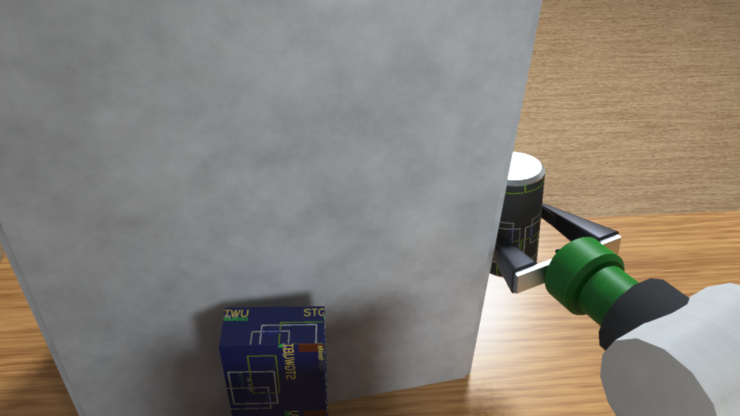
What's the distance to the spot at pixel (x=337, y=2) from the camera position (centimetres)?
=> Roughly 42.8cm.
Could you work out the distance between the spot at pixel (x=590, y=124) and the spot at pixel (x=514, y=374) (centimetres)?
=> It comes to 188.3cm.
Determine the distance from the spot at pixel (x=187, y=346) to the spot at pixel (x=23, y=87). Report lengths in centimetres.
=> Around 28.2cm.
